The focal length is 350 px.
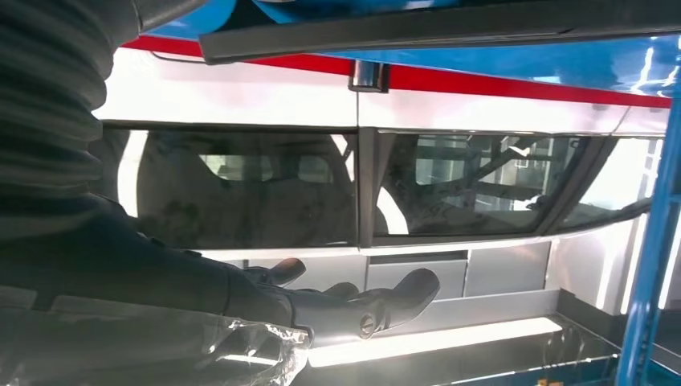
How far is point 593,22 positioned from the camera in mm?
160

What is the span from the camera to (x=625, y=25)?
0.16 meters

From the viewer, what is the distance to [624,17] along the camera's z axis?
0.16 m

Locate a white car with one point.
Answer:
(361, 185)
